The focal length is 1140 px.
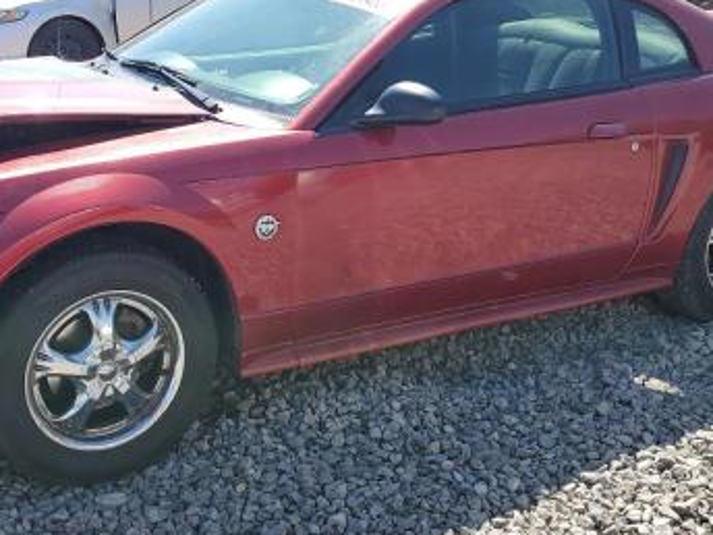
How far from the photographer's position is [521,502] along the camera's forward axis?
3568 millimetres

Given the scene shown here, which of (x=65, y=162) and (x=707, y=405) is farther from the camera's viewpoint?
(x=707, y=405)

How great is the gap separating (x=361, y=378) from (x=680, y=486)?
3.86 ft

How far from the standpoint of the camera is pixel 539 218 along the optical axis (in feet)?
13.9

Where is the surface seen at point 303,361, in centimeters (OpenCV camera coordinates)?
(-18, 31, 380)

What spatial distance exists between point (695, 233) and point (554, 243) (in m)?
0.75

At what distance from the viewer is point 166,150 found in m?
3.48

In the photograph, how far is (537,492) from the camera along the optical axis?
363cm

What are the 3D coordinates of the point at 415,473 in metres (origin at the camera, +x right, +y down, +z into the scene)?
(0.19, 0.66, 3.68)

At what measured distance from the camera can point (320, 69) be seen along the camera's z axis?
3885mm

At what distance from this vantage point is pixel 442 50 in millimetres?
4036

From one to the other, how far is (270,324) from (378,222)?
50cm

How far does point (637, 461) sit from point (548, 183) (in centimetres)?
104

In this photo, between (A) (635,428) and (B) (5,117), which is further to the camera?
(A) (635,428)

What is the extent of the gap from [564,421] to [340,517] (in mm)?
1018

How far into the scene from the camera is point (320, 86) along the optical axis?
3800 mm

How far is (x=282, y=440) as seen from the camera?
12.5 ft

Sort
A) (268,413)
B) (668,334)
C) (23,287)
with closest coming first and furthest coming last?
1. (23,287)
2. (268,413)
3. (668,334)

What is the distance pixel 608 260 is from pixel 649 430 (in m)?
0.74

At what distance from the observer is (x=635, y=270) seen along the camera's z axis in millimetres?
4606

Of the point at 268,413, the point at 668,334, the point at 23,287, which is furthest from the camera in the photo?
the point at 668,334

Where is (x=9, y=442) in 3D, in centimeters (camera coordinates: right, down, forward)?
(-102, 52, 331)

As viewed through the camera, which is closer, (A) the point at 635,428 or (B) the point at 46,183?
(B) the point at 46,183
